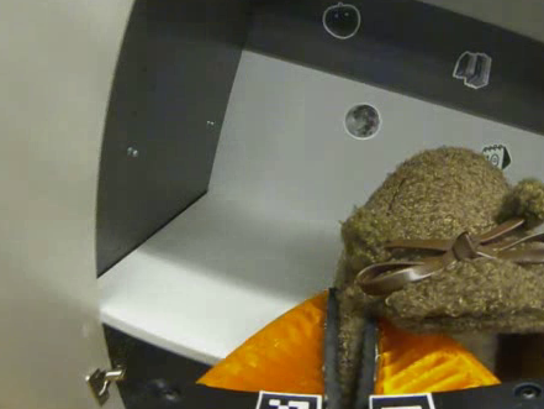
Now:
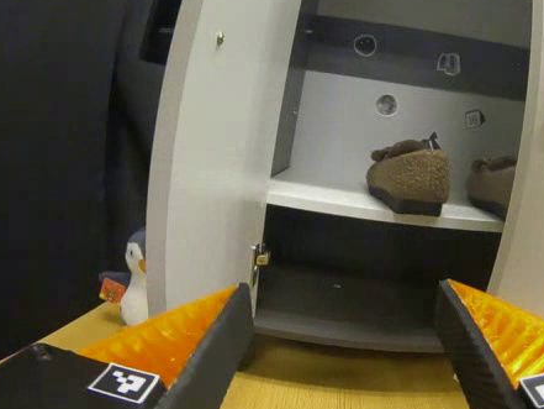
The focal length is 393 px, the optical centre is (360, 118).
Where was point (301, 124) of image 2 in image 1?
[226, 133]
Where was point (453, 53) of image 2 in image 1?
[482, 54]
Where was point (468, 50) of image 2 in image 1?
[503, 51]
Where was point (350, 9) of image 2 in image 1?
out of view
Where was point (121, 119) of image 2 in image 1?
hidden
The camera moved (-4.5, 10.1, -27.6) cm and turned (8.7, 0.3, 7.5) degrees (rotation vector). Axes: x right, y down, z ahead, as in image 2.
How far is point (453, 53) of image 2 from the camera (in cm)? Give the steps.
Same point in image 1: (482, 54)
Lens distortion: too large to triangulate
Depth by eye ≈ 71.4 cm
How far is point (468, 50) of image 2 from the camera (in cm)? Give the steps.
Same point in image 1: (503, 51)
Lens distortion: too large to triangulate
Depth by eye ≈ 71.2 cm
